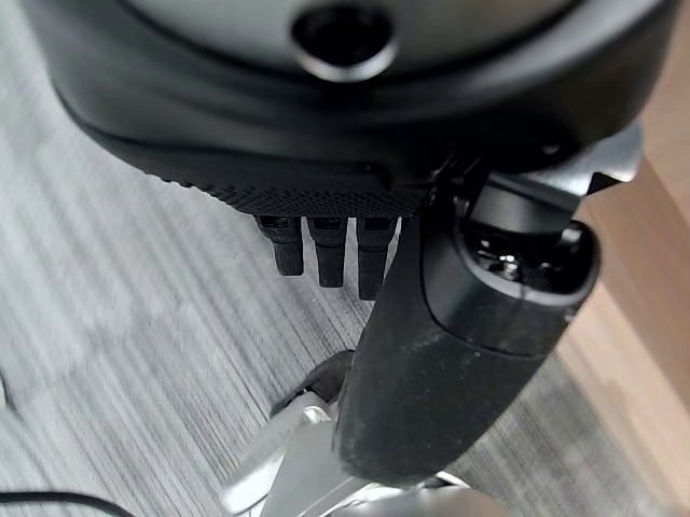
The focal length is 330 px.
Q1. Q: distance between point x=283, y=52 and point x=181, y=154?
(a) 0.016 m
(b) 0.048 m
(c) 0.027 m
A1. c

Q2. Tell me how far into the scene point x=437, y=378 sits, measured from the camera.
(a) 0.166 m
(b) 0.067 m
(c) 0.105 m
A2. b

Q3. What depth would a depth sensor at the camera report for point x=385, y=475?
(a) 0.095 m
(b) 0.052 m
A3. a

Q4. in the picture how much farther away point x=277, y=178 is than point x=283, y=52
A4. 0.021 m.

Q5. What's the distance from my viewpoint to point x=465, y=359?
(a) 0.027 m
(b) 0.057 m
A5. b

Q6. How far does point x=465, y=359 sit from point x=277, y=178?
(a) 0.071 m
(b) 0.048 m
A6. b

